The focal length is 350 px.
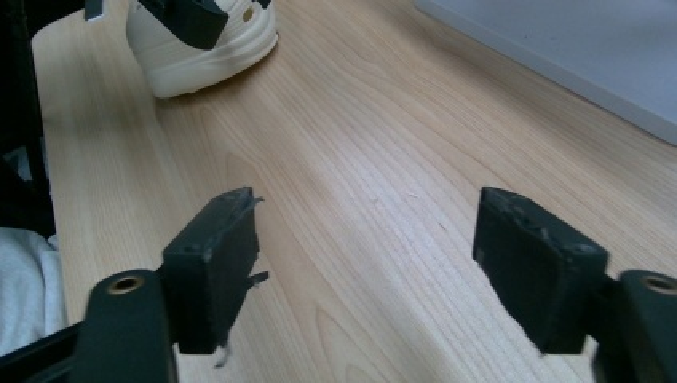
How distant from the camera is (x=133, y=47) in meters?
0.254

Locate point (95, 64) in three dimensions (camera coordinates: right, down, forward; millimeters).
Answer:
(-236, -123, 334)

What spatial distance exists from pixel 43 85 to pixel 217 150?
0.738 feet

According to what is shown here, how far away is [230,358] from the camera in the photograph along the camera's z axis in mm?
174

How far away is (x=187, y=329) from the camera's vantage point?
72 mm

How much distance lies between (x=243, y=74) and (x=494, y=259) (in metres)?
0.258

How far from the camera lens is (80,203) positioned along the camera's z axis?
24.5 cm

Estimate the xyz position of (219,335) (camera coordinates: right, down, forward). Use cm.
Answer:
(-2.5, 3.1, 7.4)

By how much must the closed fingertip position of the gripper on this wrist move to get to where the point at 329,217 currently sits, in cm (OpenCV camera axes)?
(-1.4, 0.9, 9.3)

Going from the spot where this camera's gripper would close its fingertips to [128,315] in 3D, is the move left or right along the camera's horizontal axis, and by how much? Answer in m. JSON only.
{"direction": "left", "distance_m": 0.045}

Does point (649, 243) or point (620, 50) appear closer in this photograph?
point (649, 243)

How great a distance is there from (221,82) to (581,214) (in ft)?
0.884

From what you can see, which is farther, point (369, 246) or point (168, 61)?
point (168, 61)

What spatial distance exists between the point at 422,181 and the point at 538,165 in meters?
0.067

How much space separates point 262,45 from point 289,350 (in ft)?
0.747

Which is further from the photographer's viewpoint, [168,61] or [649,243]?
[168,61]

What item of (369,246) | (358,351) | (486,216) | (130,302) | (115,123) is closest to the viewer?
(130,302)

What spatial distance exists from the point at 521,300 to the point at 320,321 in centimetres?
11.7

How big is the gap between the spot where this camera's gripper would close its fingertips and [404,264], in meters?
0.083

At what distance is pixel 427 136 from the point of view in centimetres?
22.4

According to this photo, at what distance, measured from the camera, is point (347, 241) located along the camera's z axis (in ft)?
0.644

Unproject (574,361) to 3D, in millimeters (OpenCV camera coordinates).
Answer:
(102, 74, 149)

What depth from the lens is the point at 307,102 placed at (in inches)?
10.16

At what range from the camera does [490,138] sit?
8.49 inches

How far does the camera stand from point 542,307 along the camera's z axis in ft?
0.239

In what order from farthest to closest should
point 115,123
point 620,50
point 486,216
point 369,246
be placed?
point 115,123 → point 620,50 → point 369,246 → point 486,216

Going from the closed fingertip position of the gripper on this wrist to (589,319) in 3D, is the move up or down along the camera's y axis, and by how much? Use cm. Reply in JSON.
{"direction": "down", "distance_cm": 1.9}
